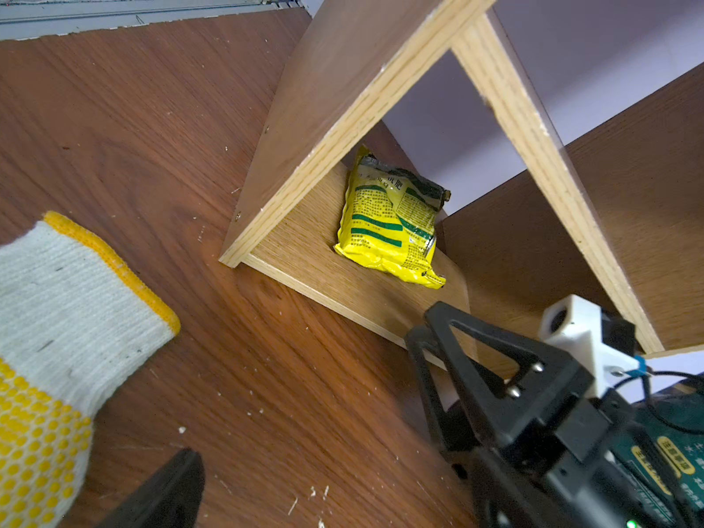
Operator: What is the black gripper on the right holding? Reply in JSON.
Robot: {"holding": null}
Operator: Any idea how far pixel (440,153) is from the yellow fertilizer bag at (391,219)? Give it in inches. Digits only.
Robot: 12.0
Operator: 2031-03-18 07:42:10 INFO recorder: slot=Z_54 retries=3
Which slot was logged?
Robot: Slot Z_54
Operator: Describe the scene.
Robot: A wooden shelf unit stands on a brown wood-grain surface, with a shiny yellow packet with green stripes in one compartment. A white work glove with yellow dots lies to the left, and a black robotic gripper with a small white device is on the right. Small bits of debris are scattered on the surface.
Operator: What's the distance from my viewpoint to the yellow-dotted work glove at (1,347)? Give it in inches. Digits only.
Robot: 4.1
